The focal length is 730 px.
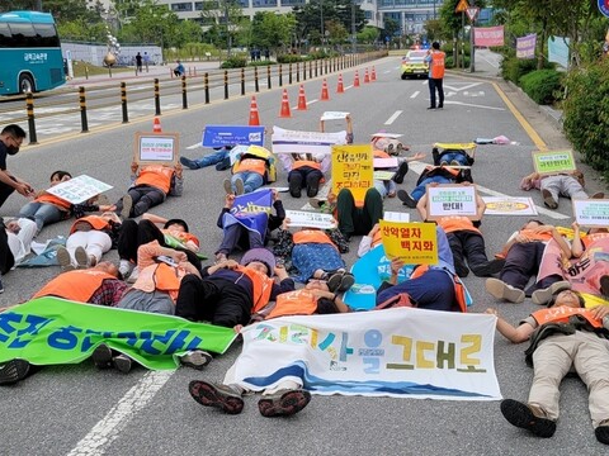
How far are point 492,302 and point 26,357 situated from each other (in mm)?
3533

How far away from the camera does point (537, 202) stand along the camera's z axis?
31.6ft

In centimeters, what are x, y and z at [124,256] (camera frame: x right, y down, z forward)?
(-160, 25, 664)

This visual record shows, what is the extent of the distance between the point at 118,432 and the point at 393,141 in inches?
373

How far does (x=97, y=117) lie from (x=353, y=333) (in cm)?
1916

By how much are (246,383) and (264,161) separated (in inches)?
272

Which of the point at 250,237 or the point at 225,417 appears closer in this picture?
the point at 225,417

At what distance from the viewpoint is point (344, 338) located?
4.53 meters

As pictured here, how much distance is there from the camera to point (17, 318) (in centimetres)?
507

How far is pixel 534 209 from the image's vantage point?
28.3ft

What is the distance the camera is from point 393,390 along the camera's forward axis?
4.29m

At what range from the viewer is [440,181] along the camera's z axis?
9.69 metres

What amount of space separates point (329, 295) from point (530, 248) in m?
2.22

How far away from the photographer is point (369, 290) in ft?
19.4

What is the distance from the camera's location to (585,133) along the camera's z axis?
436 inches

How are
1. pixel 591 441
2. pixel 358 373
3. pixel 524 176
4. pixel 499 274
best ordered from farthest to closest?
pixel 524 176 → pixel 499 274 → pixel 358 373 → pixel 591 441

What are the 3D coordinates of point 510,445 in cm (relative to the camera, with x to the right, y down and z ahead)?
(106, 112, 370)

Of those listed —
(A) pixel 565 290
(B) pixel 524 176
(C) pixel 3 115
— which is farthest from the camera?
(C) pixel 3 115

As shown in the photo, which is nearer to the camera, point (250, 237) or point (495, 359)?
point (495, 359)

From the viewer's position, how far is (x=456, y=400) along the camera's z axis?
13.8 ft

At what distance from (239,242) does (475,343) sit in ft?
11.3

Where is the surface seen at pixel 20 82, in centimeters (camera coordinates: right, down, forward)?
(-1145, -588, 3036)

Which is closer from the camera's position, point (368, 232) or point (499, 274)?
point (499, 274)
